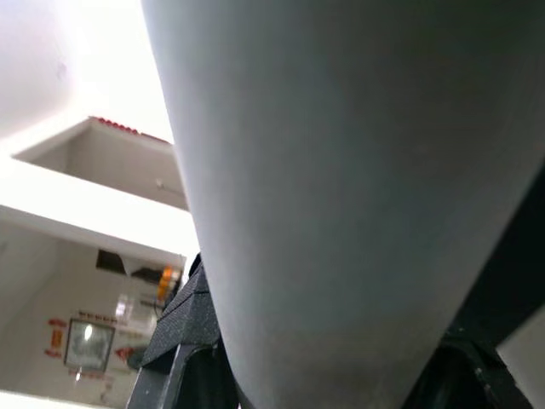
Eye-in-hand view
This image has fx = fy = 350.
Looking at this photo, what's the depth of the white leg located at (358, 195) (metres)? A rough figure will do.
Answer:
0.06 m
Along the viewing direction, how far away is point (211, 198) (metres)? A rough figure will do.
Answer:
0.07 m
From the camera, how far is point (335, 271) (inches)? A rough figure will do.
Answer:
3 in
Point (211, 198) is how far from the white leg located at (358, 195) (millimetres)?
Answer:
31 mm
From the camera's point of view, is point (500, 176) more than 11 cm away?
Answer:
nope
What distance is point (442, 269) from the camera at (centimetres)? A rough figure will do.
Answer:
7 cm
